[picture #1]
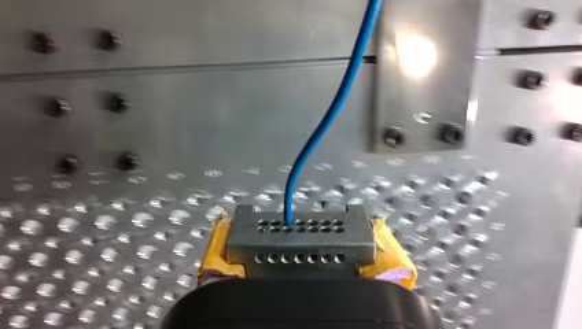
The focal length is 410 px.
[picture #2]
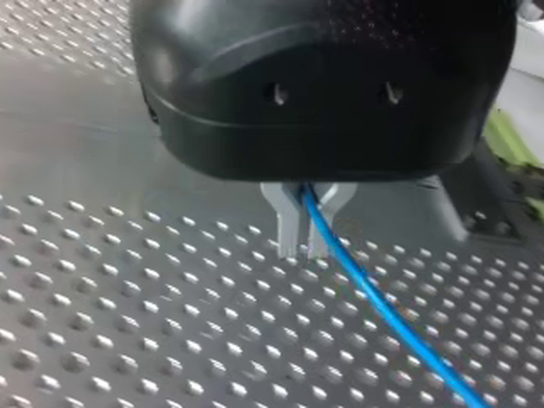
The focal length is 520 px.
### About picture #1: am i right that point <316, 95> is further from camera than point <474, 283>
nope

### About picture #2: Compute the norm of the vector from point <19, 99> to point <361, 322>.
Just about 24.7 centimetres.

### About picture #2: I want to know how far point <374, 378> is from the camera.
Approximately 26.2 centimetres.

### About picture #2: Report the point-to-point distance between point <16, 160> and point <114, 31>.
That's roughly 16.9 centimetres.

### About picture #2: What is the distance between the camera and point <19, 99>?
Its depth is about 32.2 centimetres.

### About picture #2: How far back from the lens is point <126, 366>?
About 22.5 centimetres.

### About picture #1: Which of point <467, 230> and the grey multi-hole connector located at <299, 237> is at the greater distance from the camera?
Looks like point <467, 230>.

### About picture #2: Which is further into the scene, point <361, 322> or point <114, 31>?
Point <114, 31> is the more distant one.

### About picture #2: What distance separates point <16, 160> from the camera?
Around 28.7 centimetres.

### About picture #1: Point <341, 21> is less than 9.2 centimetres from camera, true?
nope

